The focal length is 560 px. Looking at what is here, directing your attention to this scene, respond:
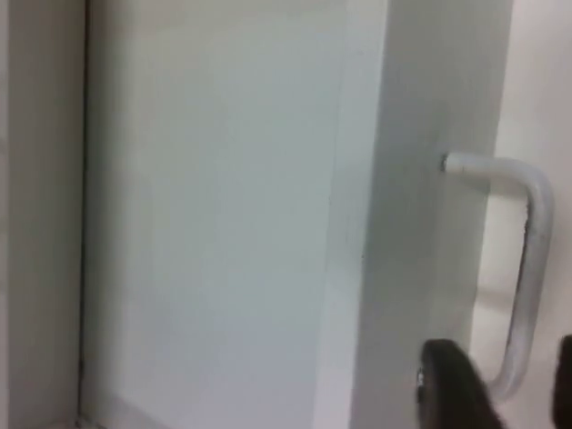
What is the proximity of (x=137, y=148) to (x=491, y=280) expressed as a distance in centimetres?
18.9

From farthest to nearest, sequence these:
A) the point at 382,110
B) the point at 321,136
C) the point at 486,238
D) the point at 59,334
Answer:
the point at 59,334 → the point at 321,136 → the point at 486,238 → the point at 382,110

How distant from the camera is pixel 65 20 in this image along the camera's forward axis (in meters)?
0.263

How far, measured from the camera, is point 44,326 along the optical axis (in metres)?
0.279

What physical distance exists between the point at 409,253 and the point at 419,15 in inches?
2.23

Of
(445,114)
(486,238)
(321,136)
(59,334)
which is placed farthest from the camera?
(59,334)

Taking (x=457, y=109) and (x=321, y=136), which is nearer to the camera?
(x=457, y=109)

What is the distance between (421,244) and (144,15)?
0.200 m

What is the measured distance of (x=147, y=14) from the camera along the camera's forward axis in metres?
0.280

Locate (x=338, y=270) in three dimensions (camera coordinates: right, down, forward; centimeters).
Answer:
(1.2, 1.3, 12.6)

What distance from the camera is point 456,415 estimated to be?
0.280ft

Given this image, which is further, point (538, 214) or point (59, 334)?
point (59, 334)

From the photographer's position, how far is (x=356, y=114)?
0.122 m

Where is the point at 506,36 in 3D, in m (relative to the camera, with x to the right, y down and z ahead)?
(0.068, -0.055, 0.175)

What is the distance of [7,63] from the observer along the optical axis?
9.42 inches

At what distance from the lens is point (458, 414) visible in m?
0.086

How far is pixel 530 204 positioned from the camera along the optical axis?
16.7cm

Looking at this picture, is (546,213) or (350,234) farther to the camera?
(546,213)

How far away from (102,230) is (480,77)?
21.2 centimetres

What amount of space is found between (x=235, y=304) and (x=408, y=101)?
155 mm

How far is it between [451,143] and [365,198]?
0.045 meters

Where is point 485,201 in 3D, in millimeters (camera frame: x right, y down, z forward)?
(65, -4, 182)

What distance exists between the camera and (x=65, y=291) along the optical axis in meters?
0.289
